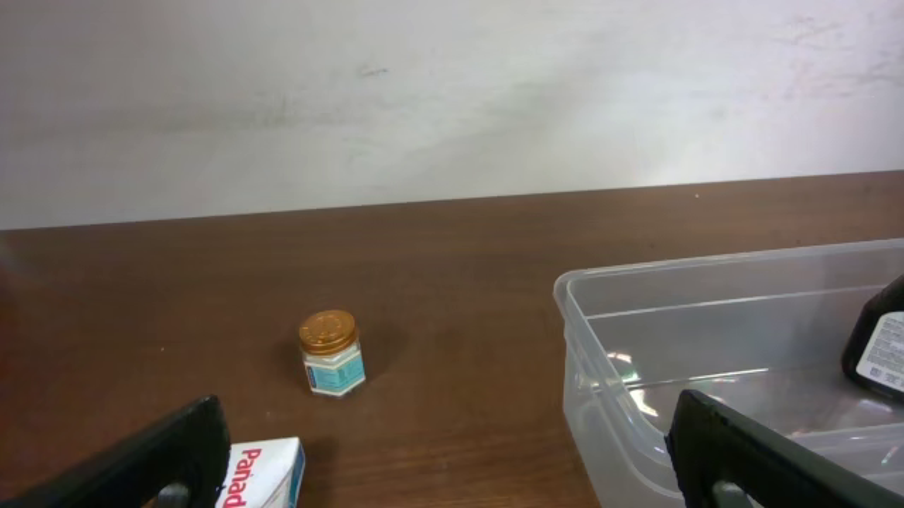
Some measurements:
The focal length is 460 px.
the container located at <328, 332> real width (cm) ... 4
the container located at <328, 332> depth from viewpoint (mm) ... 308
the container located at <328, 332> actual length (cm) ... 6
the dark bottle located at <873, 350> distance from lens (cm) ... 30
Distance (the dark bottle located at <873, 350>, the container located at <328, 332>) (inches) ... 14
